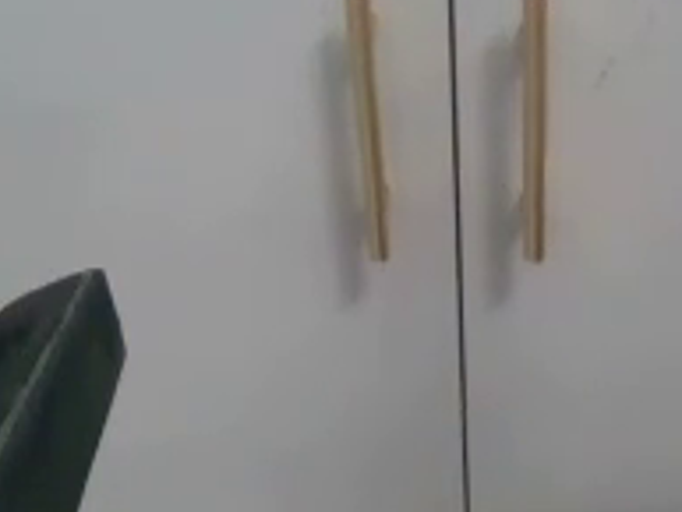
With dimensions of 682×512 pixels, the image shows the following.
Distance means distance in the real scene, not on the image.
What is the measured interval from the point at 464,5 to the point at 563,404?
0.252 m

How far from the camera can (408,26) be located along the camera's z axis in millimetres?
554

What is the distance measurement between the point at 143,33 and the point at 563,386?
30.2 centimetres

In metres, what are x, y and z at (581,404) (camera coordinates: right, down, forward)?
(0.143, 0.089, 0.670)

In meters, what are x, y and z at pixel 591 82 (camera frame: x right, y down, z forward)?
(0.122, -0.083, 0.558)

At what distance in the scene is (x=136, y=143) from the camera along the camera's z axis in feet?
1.982

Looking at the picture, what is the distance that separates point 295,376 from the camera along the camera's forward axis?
2.229ft

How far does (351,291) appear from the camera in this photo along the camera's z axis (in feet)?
2.105

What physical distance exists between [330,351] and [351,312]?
3.2cm

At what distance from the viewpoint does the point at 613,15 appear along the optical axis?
21.17 inches

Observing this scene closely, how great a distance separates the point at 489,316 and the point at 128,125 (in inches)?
8.51

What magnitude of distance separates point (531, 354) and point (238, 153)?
0.658 ft

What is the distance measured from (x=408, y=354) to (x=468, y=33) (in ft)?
0.648

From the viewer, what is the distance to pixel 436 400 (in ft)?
2.229

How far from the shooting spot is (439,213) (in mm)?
608

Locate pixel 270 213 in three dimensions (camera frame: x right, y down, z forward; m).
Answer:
(-0.035, -0.021, 0.619)

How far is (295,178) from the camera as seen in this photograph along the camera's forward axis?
605 mm

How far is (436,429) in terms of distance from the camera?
692 mm
